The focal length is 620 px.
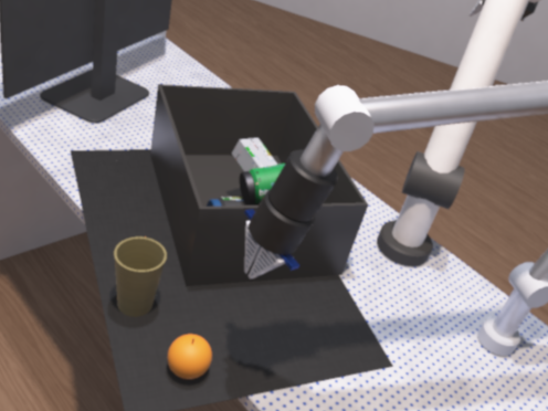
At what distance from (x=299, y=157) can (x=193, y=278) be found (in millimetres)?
404

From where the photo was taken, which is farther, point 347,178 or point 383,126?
point 347,178

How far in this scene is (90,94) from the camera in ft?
4.838

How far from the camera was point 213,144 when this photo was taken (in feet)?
4.507

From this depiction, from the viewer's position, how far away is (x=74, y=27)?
51.56 inches

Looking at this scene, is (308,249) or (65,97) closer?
(308,249)

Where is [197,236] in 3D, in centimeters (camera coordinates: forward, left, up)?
(99.4, 12.3, -5.1)

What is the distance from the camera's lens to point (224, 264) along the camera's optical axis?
105.4 cm

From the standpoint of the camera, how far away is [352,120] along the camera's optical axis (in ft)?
2.190

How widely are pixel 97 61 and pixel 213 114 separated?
1.015ft

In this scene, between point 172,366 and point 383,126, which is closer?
point 383,126

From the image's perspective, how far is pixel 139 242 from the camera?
0.970 metres

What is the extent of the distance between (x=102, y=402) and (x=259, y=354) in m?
0.819

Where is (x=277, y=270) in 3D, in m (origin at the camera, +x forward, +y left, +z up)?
(1.104, -0.007, -0.116)

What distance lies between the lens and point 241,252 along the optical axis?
104.7 cm

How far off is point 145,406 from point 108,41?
33.70 inches

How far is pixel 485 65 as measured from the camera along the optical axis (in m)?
1.044
